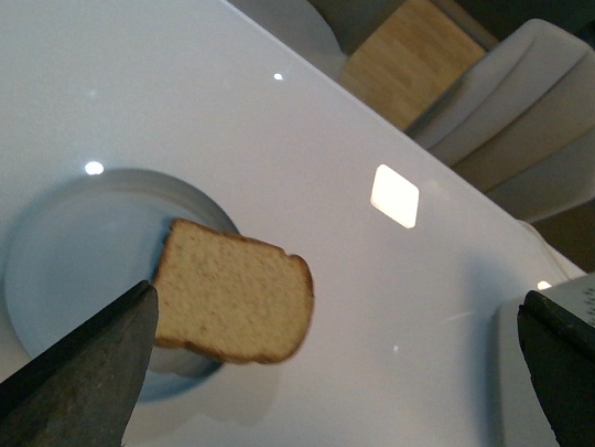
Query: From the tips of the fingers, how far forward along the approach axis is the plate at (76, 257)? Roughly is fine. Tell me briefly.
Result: 0.21 meters along the approach axis.
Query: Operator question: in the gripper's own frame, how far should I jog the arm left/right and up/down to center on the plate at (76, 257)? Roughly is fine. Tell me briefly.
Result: Shift 0.18 meters left and 0.14 meters down.
